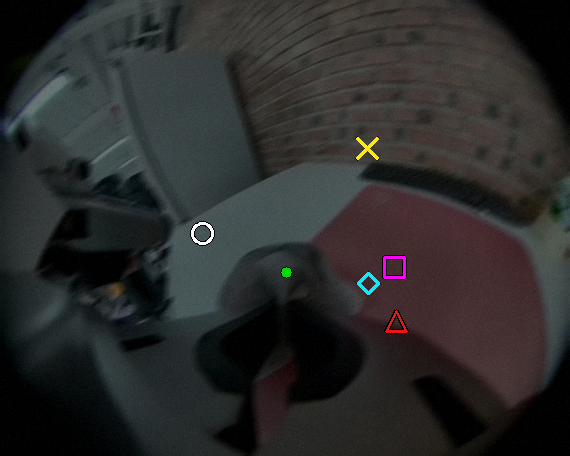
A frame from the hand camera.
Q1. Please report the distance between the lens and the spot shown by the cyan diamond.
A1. 0.117 m

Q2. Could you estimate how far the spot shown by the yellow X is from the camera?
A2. 0.360 m

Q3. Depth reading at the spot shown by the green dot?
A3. 0.109 m

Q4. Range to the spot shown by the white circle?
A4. 0.277 m

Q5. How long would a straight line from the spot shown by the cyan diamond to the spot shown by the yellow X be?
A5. 0.449 m

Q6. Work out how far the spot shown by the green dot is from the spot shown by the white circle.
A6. 0.256 m

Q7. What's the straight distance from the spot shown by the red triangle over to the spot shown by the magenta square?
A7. 0.058 m

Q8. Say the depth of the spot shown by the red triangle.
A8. 0.083 m

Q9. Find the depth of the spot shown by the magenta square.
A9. 0.120 m

